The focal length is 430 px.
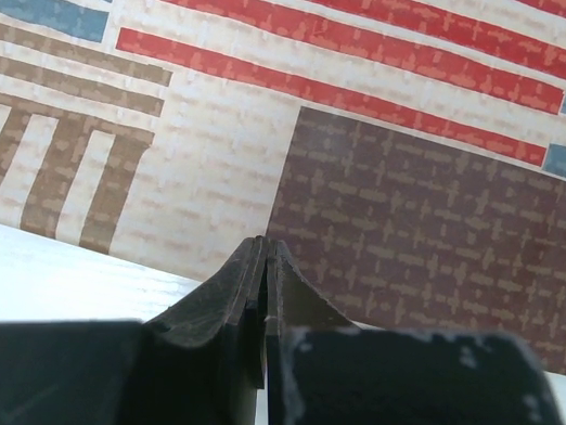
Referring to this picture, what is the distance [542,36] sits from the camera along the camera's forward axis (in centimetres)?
19.4

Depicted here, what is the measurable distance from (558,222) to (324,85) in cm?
12.7

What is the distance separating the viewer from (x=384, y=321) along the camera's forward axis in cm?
19.2

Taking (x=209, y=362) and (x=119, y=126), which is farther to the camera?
(x=119, y=126)

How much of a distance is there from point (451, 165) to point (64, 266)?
0.581 ft

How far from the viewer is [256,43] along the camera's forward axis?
0.183 m

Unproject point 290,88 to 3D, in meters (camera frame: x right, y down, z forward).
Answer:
(0.002, -0.054, 0.185)

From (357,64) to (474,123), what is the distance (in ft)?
0.197

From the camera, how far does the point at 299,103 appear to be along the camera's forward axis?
18.6 cm

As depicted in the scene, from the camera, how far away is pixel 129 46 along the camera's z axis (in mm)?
178

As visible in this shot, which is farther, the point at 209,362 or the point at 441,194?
the point at 441,194

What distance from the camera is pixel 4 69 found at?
6.87 inches

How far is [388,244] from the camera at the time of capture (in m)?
0.192

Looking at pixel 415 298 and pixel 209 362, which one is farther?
pixel 415 298

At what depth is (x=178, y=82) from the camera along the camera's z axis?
7.12 inches

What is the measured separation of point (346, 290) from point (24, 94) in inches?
6.41

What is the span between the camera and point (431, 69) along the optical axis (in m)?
0.190

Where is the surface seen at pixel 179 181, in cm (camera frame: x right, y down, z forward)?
(-4.6, -1.3, 18.3)

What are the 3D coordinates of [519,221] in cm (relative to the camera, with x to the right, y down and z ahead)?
(10.9, 0.4, 19.7)

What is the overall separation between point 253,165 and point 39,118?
9.3 centimetres

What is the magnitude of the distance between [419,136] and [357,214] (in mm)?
45
